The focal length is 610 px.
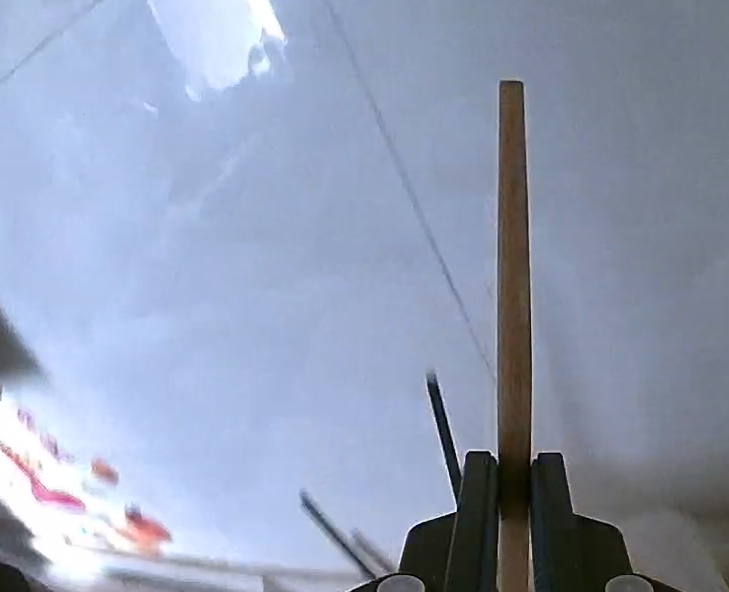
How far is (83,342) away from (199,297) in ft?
0.482

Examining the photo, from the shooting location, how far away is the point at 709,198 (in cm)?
22.9

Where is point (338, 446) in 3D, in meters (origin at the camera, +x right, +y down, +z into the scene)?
(-0.020, 0.102, 0.414)

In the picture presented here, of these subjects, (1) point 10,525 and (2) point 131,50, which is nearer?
(2) point 131,50

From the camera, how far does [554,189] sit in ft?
0.827

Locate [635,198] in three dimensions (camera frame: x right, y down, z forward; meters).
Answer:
(0.115, -0.043, 0.242)

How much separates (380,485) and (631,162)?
0.969 feet

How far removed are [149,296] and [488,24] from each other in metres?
0.267

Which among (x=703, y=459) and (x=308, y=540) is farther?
(x=308, y=540)

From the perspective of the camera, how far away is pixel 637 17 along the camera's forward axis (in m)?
0.197

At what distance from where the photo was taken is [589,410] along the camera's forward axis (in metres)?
0.326

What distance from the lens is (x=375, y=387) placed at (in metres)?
0.365

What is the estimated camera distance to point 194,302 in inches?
14.53

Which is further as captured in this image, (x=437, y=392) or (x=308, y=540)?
(x=308, y=540)

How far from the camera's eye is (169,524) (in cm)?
60.4

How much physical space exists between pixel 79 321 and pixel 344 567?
0.331 metres

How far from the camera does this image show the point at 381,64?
24.4cm
